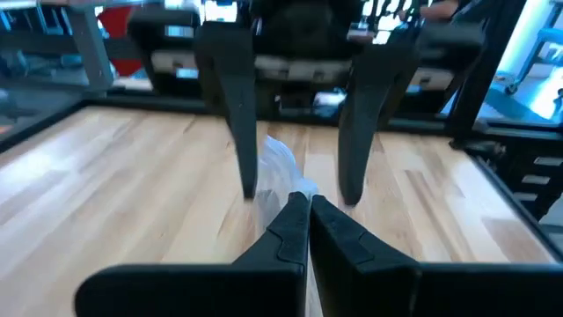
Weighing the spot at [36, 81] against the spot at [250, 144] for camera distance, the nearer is the spot at [250, 144].
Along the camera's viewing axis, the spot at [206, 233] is 31.1 cm out.
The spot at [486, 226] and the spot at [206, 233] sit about 32.9 cm from each other.
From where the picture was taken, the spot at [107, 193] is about 36.1 cm away.
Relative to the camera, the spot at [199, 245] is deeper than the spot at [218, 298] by 26.3 cm.
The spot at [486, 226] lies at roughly 33.9 cm from the camera.
